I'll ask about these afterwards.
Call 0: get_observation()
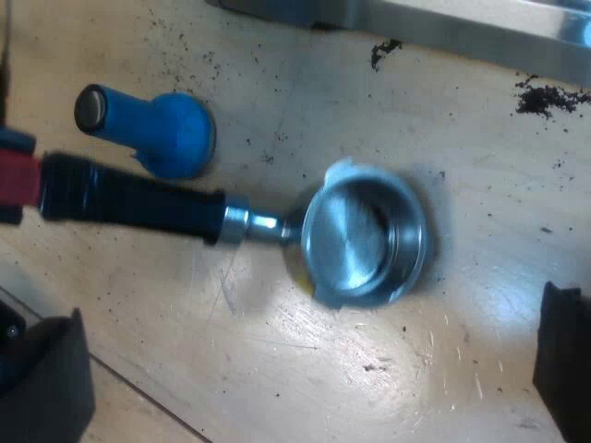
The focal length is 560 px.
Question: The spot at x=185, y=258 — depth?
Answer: 33.3 cm

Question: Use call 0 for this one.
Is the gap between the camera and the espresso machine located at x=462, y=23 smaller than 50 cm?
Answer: Yes

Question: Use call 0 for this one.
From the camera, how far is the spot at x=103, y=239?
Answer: 36.1 cm

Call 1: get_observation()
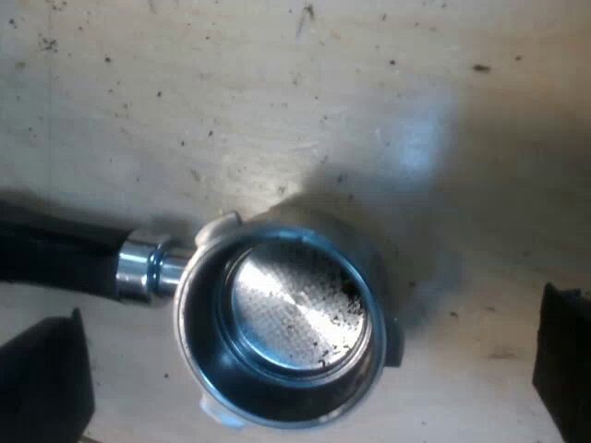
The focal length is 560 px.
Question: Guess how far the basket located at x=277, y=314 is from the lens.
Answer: 17.0 cm

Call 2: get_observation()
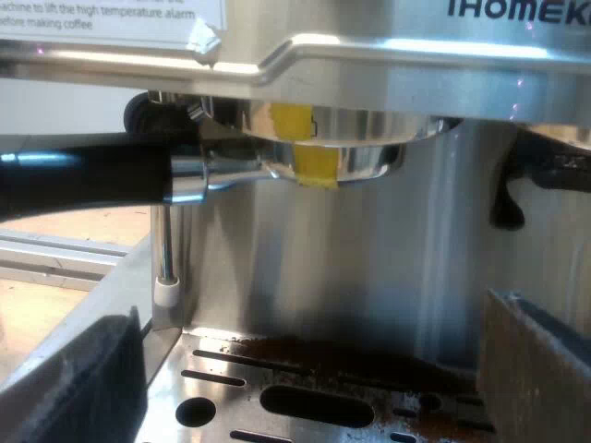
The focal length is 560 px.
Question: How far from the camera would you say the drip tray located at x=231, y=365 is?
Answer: 30.3 cm

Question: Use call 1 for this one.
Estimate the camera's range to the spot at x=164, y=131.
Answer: 19.4 cm

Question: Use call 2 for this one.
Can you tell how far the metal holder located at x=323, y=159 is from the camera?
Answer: 19.3 cm

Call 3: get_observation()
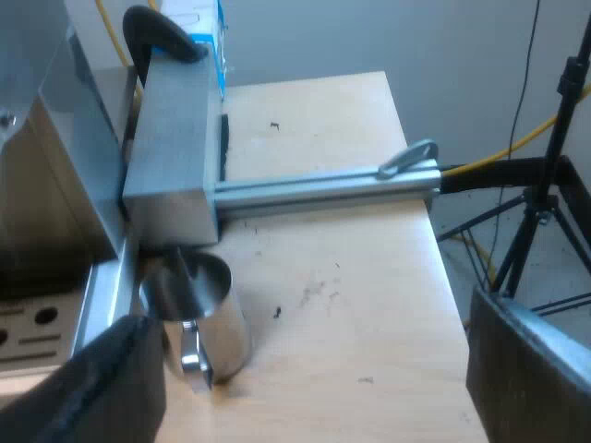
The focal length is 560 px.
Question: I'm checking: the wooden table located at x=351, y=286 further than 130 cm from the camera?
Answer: No

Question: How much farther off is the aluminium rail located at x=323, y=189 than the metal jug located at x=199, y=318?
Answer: 18.8 cm

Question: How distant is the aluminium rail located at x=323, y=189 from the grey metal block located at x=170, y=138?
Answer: 17.0 cm

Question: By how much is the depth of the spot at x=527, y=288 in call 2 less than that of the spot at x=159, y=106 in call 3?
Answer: 36.5 cm

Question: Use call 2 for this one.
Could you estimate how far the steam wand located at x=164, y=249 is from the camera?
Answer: 30.0 cm

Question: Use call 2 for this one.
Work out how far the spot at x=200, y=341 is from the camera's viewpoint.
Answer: 31.9 cm

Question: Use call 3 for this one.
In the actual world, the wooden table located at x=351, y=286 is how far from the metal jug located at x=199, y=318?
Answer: 17.7 cm

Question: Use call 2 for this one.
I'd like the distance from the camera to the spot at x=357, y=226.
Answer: 28.0 cm

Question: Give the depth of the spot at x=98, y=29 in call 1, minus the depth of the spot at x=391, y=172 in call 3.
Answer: -41.5 cm

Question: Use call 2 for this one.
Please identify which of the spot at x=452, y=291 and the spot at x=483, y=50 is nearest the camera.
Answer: The spot at x=483, y=50

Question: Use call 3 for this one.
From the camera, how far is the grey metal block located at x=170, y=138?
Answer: 59.5 cm

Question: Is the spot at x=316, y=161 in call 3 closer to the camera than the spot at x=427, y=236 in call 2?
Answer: No

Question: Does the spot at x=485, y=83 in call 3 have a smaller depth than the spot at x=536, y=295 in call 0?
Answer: No

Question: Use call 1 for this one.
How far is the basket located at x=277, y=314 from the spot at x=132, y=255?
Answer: 5.2 cm

